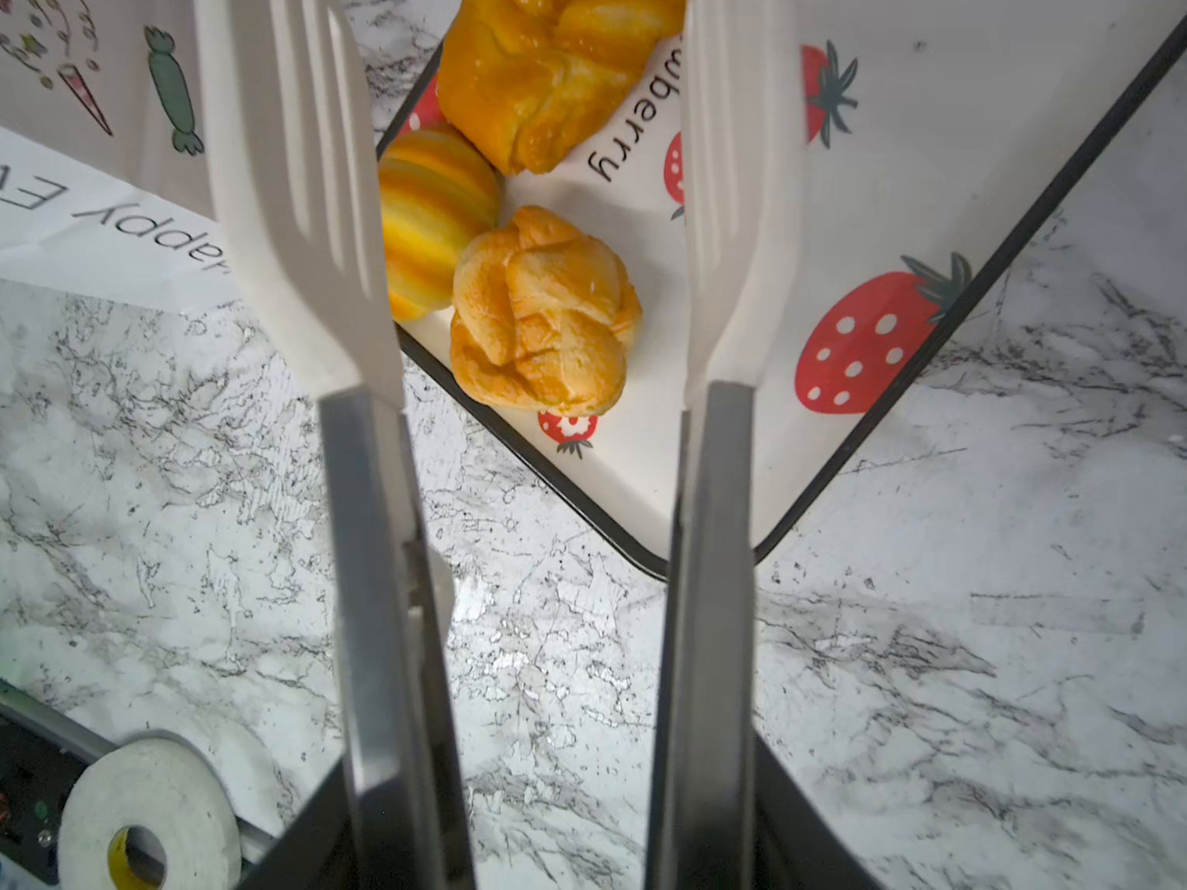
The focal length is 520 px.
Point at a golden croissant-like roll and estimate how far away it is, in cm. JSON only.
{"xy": [562, 23], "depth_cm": 23.4}
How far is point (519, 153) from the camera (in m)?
0.240
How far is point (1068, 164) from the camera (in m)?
0.200
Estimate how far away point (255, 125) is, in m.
0.068
